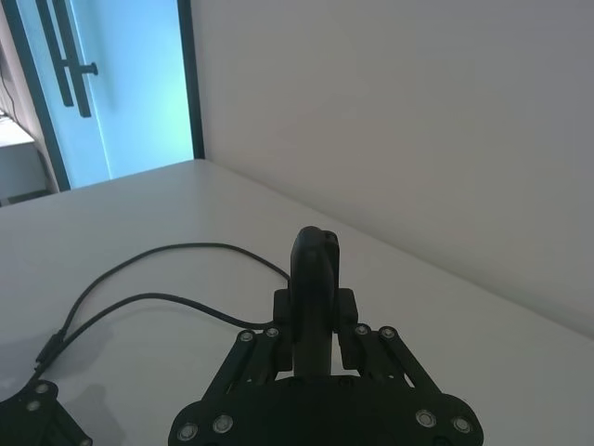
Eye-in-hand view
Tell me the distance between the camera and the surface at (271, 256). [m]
0.449 meters
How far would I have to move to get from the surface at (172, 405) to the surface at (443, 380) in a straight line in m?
0.217 meters
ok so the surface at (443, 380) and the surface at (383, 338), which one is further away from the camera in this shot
the surface at (443, 380)
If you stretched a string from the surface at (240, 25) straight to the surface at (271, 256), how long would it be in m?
0.378 meters
